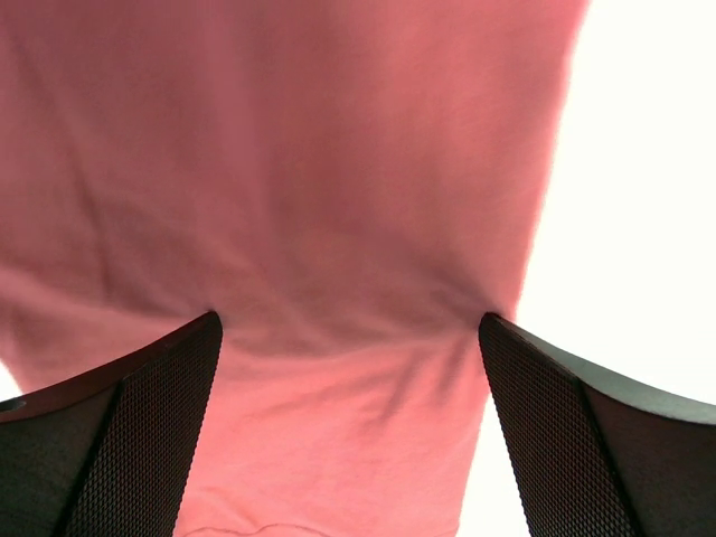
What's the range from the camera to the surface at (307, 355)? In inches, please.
6.4 in
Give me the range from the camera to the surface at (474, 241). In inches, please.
5.4 in
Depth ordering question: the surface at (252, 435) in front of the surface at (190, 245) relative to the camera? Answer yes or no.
No
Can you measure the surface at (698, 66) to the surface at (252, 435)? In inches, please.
8.0 in
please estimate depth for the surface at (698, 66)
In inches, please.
4.3 in
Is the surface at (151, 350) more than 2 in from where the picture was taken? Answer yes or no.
Yes
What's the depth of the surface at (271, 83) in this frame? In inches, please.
4.2 in
